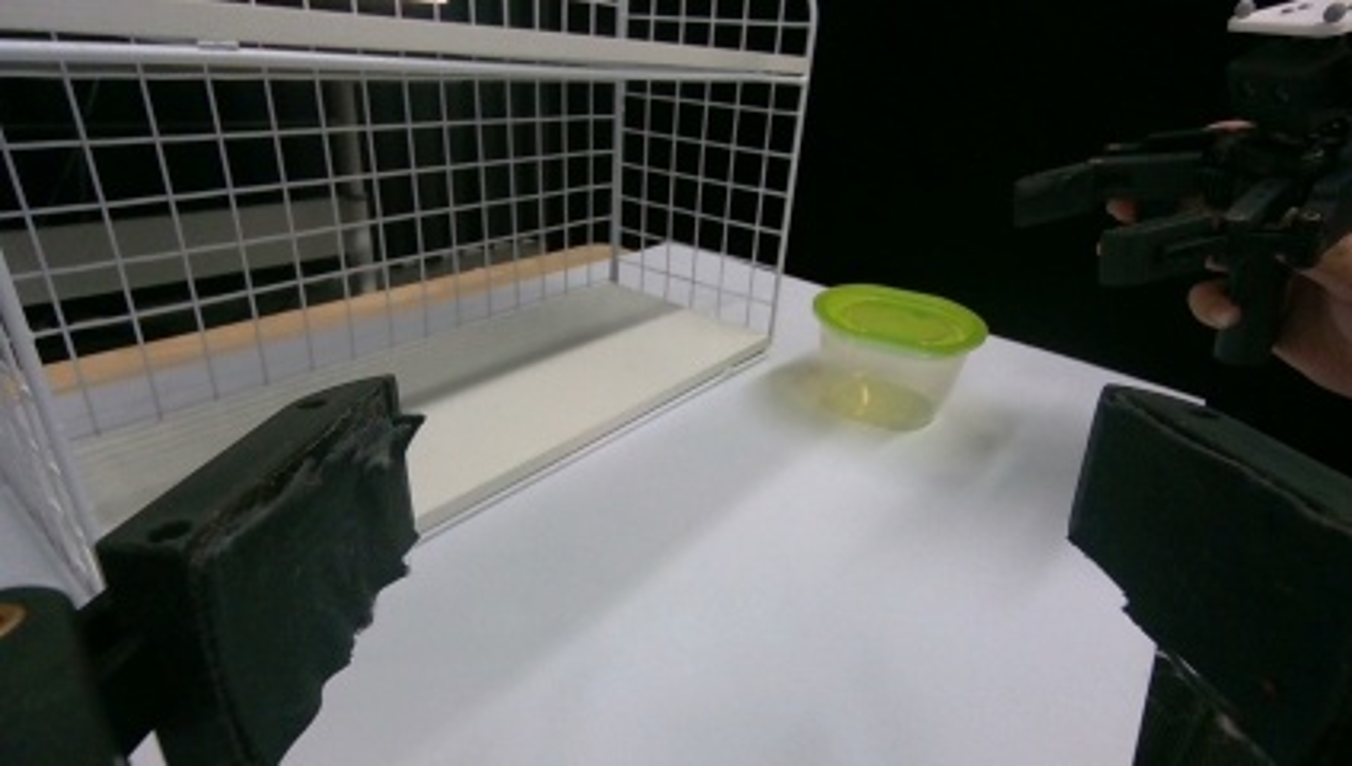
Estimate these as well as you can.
<question>Could you tell me the width of the container?
a) 12.4 centimeters
b) 7.7 centimeters</question>
<answer>b) 7.7 centimeters</answer>
<question>For this image, determine the depth of the rack.
a) 105.4 centimeters
b) 53.7 centimeters</question>
<answer>b) 53.7 centimeters</answer>
<question>i need the depth for the container
a) 37.6 centimeters
b) 18.0 centimeters</question>
<answer>a) 37.6 centimeters</answer>
